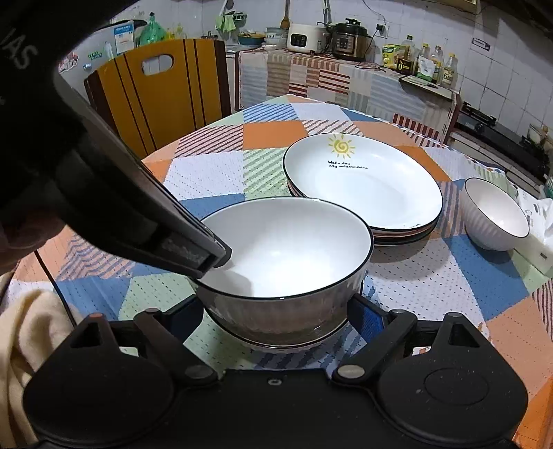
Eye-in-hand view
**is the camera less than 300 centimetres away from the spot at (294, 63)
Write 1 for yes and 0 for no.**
1

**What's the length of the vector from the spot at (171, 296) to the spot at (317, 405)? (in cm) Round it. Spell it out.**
twenty-two centimetres

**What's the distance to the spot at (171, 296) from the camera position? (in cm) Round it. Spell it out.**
twenty-three centimetres

